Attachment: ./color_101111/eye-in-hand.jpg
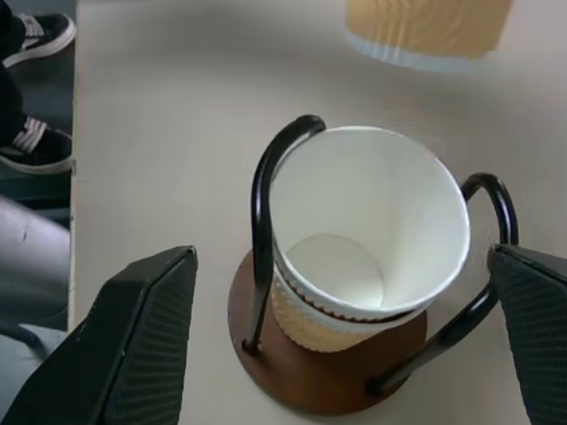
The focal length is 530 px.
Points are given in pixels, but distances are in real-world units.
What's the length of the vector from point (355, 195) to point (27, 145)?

Around 103.1 cm

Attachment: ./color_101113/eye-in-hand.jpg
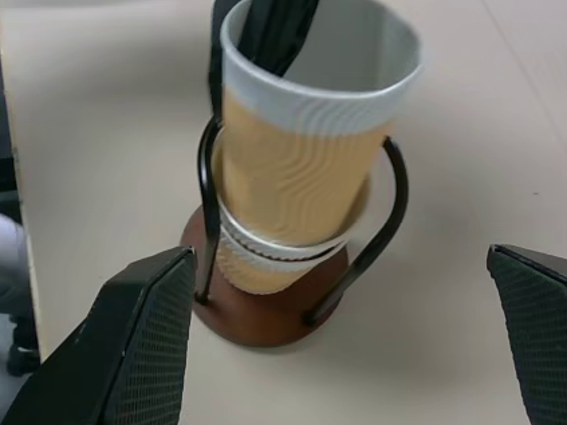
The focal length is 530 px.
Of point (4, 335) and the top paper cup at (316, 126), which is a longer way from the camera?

Point (4, 335)

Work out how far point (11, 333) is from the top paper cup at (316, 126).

Around 98.8 cm

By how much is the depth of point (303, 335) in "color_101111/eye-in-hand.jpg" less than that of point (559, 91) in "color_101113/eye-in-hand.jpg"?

18.6 cm

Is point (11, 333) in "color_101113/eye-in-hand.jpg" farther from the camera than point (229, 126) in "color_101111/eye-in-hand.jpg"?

Yep

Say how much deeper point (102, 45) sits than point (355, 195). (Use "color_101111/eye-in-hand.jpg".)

Around 11.4 cm

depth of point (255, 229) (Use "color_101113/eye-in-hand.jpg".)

Around 21.6 cm

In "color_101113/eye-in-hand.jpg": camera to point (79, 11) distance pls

Around 37.6 cm

